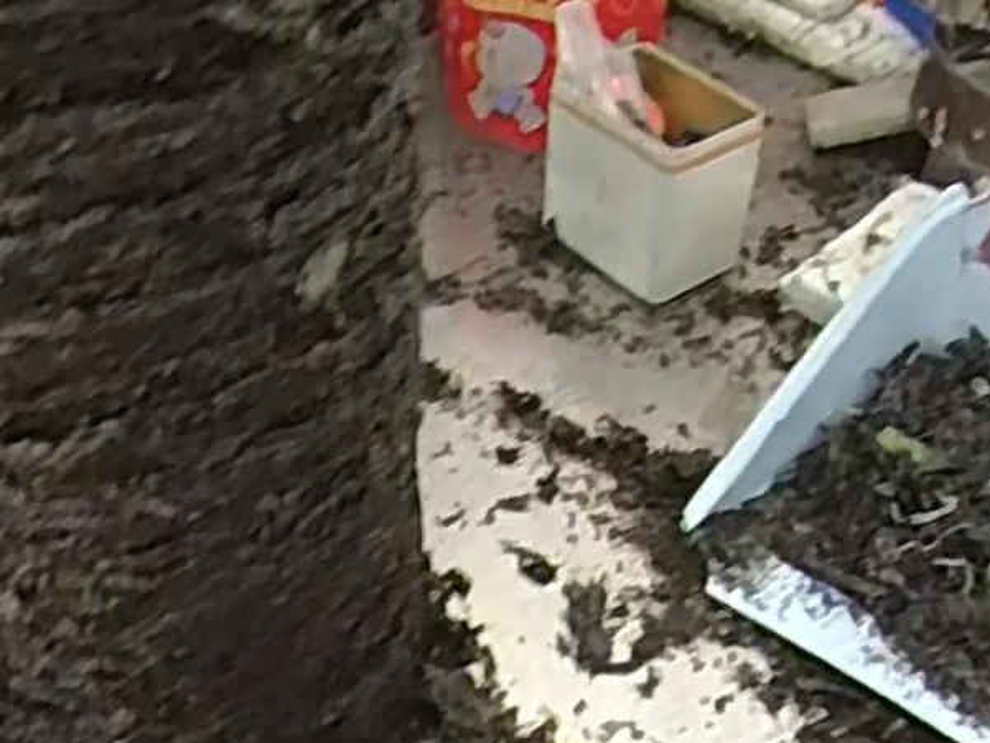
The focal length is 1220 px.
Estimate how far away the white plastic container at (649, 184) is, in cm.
78.4
